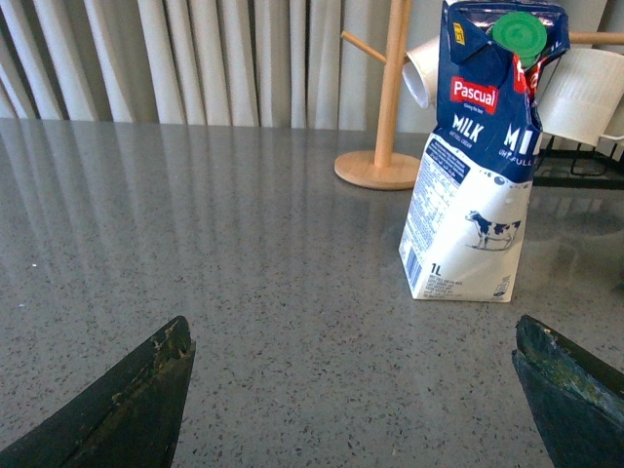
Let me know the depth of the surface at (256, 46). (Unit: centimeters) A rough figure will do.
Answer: ~67 centimeters
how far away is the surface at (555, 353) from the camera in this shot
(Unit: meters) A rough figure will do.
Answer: ~0.08 meters
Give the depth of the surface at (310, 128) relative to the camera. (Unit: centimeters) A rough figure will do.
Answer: ~75 centimeters
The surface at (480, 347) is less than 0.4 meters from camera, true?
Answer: yes
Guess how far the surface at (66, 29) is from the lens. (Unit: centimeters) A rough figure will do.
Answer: ~67 centimeters
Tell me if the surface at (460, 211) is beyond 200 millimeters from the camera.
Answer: yes
